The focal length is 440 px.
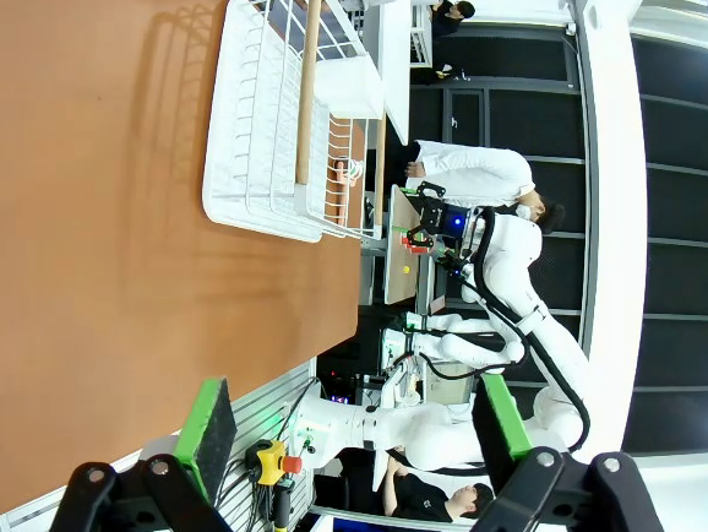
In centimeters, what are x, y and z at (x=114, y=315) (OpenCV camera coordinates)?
(-22.5, 4.7, 37.5)

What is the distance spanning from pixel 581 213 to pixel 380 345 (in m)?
1.995

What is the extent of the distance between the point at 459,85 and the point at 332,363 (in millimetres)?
2413

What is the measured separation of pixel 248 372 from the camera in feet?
2.118

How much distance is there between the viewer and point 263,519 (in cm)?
87.6

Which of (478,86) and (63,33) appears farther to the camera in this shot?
(478,86)

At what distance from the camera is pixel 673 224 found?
8.914 ft

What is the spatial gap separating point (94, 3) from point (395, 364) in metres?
2.129

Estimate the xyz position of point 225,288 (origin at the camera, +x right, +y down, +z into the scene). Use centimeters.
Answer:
(-17.2, 3.0, 57.9)

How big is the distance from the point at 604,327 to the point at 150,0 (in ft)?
10.599

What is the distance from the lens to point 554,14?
300.3cm

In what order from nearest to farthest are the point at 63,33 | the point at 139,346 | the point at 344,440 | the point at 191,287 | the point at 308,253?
the point at 63,33 < the point at 139,346 < the point at 191,287 < the point at 308,253 < the point at 344,440

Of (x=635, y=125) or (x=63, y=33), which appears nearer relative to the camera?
(x=63, y=33)

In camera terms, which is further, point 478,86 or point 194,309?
point 478,86

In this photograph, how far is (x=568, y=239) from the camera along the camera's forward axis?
302.3cm

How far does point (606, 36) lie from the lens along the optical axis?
9.060 feet

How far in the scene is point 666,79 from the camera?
2.710 metres

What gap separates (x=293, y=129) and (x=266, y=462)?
2.055 feet

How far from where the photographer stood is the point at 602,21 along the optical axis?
9.019 feet

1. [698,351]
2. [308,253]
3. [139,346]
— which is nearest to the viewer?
[139,346]

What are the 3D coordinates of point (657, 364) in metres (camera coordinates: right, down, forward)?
(2.281, 0.742, 2.740)

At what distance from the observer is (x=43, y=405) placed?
0.286 meters

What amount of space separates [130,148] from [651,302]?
3.407 m
